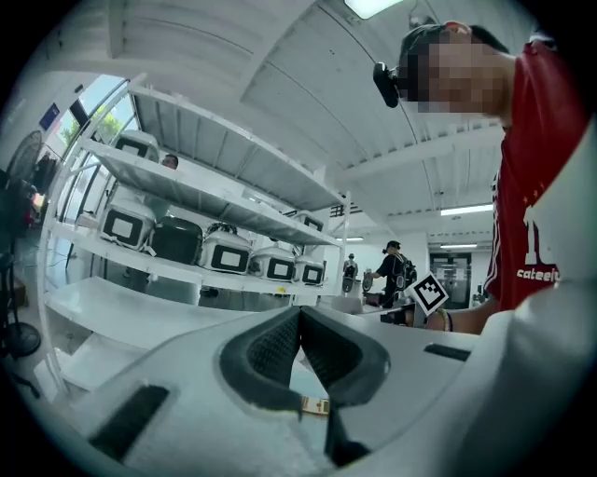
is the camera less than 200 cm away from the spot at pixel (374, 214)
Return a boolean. false
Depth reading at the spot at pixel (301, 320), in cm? 10.0 cm
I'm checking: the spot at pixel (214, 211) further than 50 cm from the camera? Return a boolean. true
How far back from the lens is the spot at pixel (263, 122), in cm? 139.8 cm
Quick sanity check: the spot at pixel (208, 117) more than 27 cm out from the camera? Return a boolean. true
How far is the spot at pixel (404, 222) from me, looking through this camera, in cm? 301.5 cm
